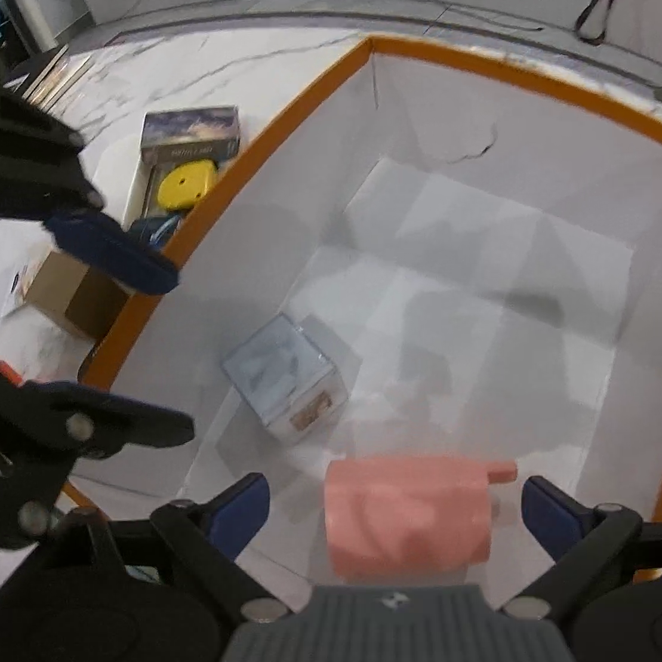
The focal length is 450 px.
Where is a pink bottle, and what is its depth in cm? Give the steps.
Location: (396, 513)
Opposite edges: (325, 519), (491, 511)
Size in pixels = √((491 - 325)² + (519 - 511)²) = 166 px
Physical size ≈ 7.1 cm
Depth = focal length · physical size / size in pixels = 450 · 7.1 / 166 = 19.2 cm
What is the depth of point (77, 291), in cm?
23.4
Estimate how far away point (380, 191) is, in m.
0.314
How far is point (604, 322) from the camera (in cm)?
27.4
